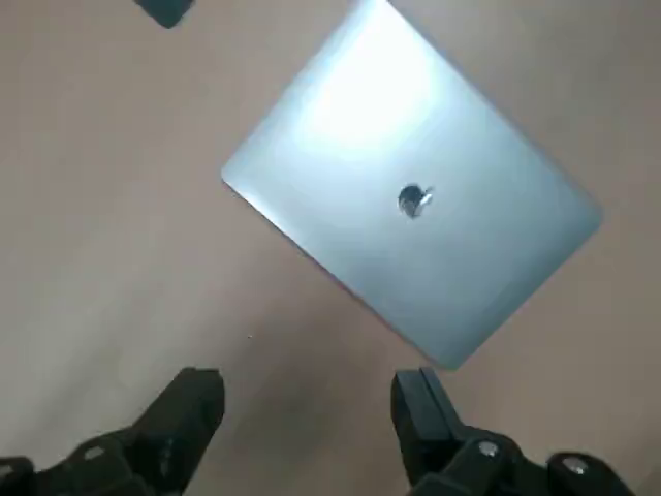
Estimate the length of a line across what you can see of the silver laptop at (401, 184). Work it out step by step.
Actual size ≈ 30.4 cm
Endpoints: (294, 80), (522, 301)
Size in pixels = √((522 − 294)² + (301 − 80)²) = 318 px
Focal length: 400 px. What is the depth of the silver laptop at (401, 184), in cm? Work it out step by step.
Depth = focal length × actual size ÷ size in pixels = 400 × 30.4 ÷ 318 = 38.2 cm
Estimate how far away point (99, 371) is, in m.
0.416
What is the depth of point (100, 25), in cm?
35.2
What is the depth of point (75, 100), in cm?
36.5
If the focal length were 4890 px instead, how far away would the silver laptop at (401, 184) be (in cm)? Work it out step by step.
Depth = focal length × actual size ÷ size in pixels = 4890 × 30.4 ÷ 318 = 467.5 cm
